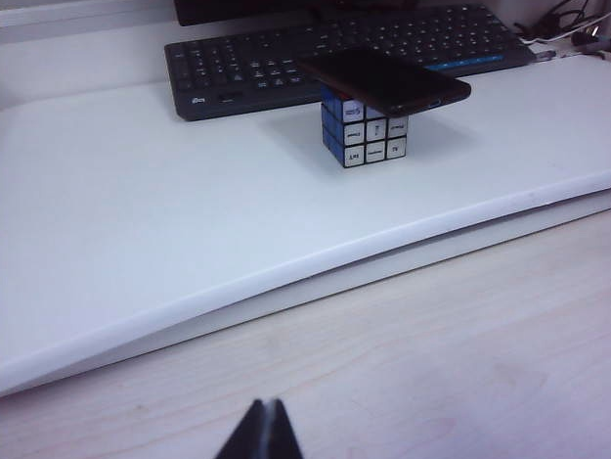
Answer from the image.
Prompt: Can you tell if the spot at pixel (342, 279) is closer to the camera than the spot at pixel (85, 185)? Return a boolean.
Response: true

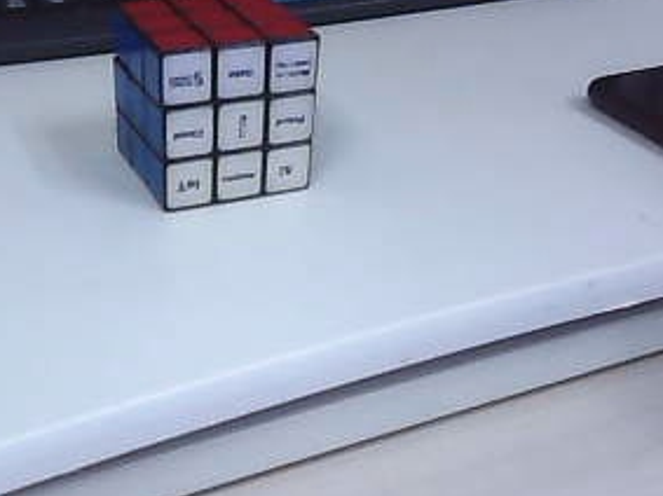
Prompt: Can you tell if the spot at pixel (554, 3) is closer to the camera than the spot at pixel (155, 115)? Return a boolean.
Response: false

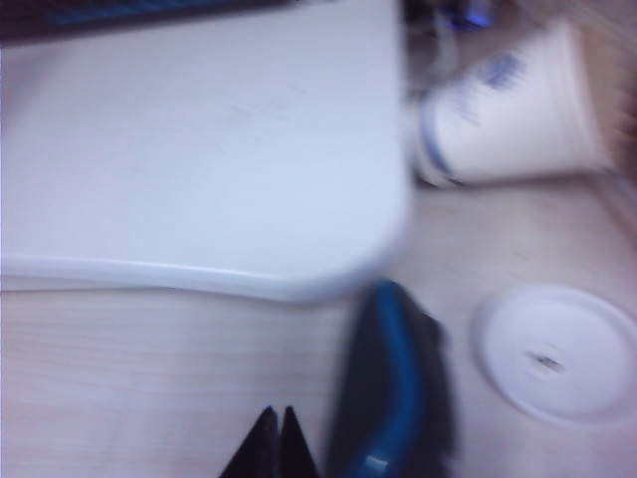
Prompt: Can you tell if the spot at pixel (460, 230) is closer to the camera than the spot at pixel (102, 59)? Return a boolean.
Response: true

